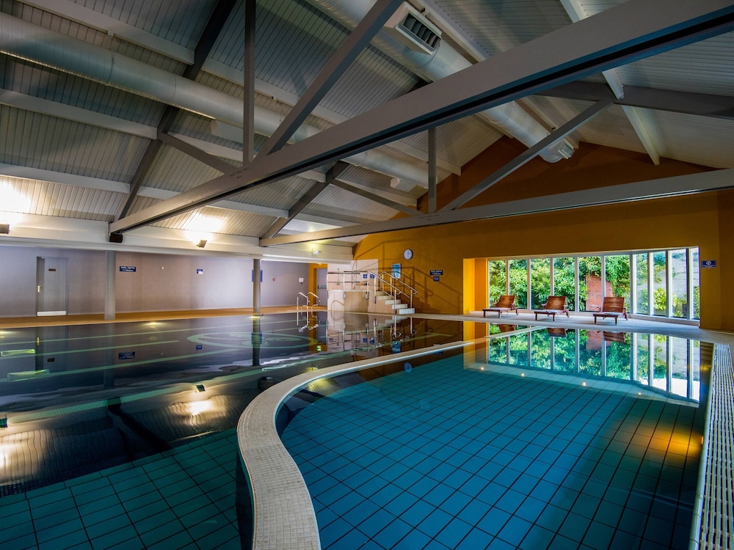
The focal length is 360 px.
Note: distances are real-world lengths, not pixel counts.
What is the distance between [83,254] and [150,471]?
14209mm

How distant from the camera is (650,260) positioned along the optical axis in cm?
1253

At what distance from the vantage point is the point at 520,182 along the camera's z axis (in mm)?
12070

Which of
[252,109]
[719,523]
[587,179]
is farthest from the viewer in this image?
[587,179]

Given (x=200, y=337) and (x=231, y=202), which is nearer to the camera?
(x=200, y=337)

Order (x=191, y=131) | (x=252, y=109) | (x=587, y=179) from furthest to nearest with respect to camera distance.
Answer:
1. (x=587, y=179)
2. (x=191, y=131)
3. (x=252, y=109)

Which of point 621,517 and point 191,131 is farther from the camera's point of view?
point 191,131

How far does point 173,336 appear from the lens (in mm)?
8781

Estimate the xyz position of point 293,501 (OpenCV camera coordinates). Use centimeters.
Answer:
(-43, 133, 213)

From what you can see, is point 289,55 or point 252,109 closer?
point 252,109

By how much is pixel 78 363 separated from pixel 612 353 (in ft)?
30.1

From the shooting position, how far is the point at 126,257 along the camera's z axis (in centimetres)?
1410

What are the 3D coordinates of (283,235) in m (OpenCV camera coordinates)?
(-3.33, -1.60, 14.53)

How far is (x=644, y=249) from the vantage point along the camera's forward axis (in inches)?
399

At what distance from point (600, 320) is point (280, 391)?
38.5 feet

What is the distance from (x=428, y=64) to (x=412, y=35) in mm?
730

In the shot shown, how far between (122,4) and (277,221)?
27.4 ft

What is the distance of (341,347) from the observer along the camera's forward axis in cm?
720

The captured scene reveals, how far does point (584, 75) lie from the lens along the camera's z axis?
101 inches

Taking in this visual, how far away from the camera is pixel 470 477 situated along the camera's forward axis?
253 cm

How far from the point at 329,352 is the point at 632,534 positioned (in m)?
5.15

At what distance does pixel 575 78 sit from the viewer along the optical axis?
260 cm

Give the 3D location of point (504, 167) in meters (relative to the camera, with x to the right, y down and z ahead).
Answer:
(2.93, -2.29, 7.73)
